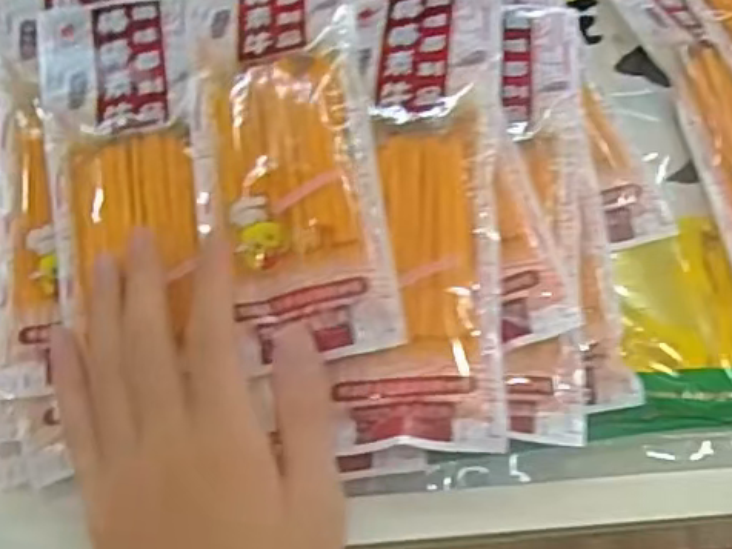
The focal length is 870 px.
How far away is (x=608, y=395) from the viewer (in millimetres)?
362

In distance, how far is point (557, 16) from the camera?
17.64 inches

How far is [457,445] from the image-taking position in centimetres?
34.0

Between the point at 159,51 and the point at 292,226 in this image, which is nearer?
the point at 292,226

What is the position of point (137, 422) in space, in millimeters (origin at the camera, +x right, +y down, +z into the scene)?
(-84, 55, 333)

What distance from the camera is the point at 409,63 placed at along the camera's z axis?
1.329 feet

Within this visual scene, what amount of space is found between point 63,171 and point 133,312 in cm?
9.9

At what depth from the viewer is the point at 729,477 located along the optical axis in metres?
0.338

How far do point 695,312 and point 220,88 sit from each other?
24.3cm

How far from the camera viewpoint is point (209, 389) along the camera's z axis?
1.070 ft

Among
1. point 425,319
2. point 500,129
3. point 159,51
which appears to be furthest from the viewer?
point 159,51

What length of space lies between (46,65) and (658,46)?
1.011ft

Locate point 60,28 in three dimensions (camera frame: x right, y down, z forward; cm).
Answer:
(-14.8, -12.0, 45.5)

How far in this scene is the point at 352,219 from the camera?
36.9 centimetres

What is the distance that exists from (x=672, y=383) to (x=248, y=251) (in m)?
0.193

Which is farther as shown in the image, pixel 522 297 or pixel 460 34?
pixel 460 34

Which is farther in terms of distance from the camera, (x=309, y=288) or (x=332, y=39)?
(x=332, y=39)

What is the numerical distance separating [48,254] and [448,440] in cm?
19.6

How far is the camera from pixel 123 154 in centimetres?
41.1

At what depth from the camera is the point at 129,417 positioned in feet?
1.099

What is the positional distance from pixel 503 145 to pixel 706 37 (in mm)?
155

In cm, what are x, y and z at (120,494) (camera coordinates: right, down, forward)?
(-8.7, 7.9, 32.3)

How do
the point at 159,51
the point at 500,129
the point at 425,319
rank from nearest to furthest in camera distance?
1. the point at 425,319
2. the point at 500,129
3. the point at 159,51
